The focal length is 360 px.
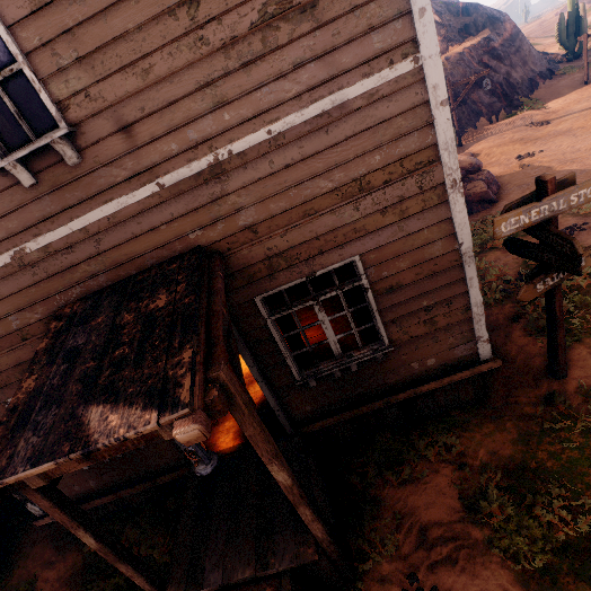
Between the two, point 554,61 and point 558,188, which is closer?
point 558,188

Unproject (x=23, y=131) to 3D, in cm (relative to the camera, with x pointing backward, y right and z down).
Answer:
(-991, -750, -449)

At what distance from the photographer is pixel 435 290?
4.83 meters

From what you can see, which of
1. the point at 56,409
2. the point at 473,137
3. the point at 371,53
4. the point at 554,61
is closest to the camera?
the point at 56,409

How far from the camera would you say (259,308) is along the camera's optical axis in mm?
4679

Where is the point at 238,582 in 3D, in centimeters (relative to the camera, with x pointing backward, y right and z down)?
(-402, -67, 334)

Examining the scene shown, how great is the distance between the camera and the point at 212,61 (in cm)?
354

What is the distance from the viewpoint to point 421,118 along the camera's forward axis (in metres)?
3.92

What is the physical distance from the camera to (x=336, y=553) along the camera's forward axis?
4.11m

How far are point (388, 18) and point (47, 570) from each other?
30.9 feet

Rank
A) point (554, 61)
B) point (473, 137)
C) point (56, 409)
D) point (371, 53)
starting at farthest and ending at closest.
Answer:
point (554, 61) → point (473, 137) → point (371, 53) → point (56, 409)

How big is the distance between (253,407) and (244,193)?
2328 millimetres

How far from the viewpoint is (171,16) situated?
3.37 meters

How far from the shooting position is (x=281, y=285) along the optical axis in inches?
181

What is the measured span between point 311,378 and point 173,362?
8.67 ft

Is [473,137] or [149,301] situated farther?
[473,137]

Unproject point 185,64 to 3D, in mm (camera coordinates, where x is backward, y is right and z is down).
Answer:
(-3518, -1055, -2189)

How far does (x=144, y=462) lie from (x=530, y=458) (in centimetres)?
578

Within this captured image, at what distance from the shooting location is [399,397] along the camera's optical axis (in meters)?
5.46

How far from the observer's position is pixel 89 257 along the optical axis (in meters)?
4.23

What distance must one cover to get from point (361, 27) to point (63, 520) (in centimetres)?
564

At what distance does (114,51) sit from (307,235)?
2573mm

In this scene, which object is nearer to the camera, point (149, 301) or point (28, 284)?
point (149, 301)
